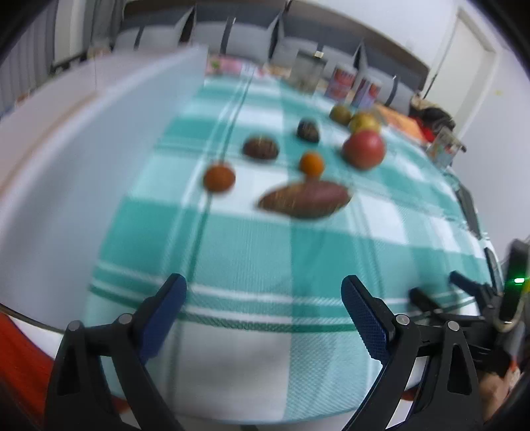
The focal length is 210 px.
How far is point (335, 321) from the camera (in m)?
0.142
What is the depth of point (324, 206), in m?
0.179
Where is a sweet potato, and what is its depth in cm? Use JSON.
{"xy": [304, 200], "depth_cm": 17.8}
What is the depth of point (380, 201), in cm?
25.2
